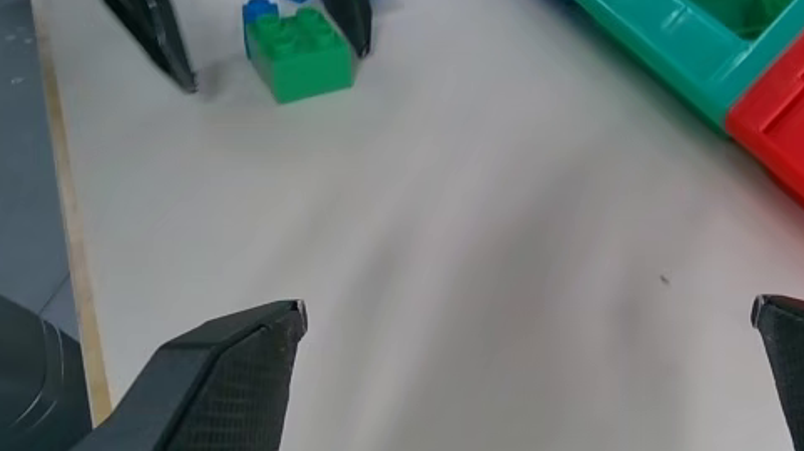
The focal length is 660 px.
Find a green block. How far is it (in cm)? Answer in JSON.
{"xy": [301, 57], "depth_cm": 24.9}
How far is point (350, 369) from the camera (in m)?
0.182
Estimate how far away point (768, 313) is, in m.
0.099
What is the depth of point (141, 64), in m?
0.262
